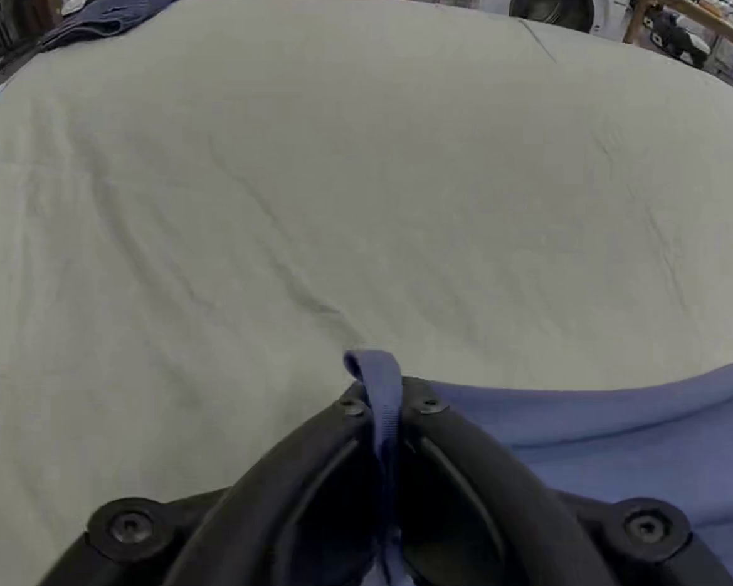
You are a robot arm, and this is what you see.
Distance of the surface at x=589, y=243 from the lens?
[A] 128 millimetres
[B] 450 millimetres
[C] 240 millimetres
[C]
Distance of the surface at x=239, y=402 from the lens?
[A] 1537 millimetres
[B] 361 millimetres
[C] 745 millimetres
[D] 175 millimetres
[D]
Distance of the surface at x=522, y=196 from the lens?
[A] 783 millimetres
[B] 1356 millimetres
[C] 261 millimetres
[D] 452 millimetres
[C]
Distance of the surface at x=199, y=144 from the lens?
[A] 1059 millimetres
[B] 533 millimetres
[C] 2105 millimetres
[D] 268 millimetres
[D]
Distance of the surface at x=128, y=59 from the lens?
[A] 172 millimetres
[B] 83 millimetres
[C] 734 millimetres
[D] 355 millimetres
[D]
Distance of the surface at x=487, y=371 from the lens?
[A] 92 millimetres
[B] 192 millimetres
[B]
